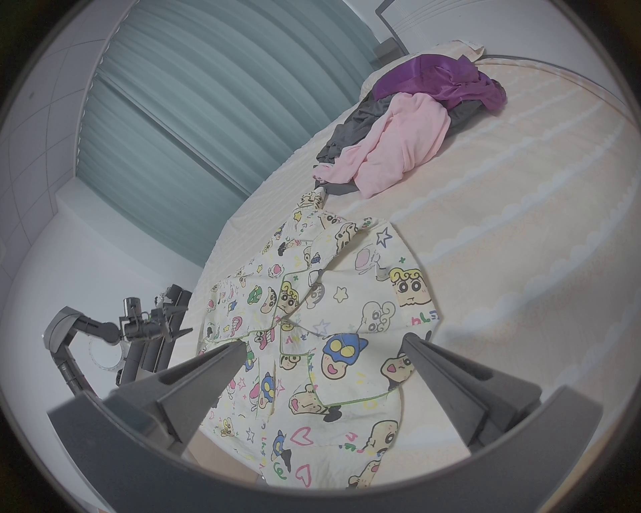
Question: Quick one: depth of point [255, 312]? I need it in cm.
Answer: 31.3 cm

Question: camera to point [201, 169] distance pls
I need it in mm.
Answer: 1353 mm

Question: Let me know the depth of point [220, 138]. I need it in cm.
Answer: 119.2 cm

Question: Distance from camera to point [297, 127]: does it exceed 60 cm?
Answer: Yes

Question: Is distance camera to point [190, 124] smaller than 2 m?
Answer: Yes

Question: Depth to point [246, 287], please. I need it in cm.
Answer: 39.8 cm

